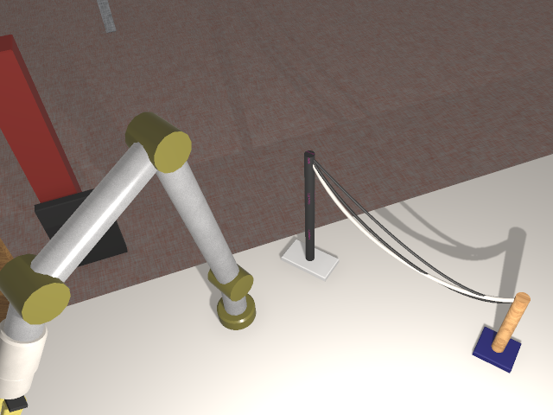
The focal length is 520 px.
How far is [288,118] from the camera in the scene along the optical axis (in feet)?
9.323

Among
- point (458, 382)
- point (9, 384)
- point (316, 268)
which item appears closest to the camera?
point (9, 384)

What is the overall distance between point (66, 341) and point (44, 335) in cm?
46.8

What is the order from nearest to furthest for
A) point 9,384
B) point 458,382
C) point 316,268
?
point 9,384, point 458,382, point 316,268

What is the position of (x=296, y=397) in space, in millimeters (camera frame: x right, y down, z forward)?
(40, 375, 1034)

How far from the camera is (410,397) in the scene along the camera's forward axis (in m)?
1.023

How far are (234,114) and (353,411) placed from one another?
212.7 centimetres

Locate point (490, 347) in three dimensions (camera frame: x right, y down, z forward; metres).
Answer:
(0.436, 0.286, 1.071)

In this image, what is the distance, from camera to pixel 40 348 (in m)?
0.713

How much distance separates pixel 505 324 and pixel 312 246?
0.430 meters

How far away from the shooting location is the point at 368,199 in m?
2.392

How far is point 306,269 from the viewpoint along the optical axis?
123.2 centimetres

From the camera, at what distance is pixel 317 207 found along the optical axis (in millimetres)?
2374

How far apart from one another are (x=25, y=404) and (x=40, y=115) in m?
1.241

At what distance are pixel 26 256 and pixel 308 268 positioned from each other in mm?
685

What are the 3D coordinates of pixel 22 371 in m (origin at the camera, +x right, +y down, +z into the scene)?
(-0.347, 0.223, 0.709)

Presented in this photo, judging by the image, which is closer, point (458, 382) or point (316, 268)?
point (458, 382)

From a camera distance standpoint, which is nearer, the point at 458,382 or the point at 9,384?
the point at 9,384

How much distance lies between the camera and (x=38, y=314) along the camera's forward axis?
664 mm

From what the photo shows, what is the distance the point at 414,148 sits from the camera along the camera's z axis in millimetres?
2621

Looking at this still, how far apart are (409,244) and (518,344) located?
0.330 metres

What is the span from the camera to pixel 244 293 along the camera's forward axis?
1.073 meters

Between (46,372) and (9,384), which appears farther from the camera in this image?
(46,372)
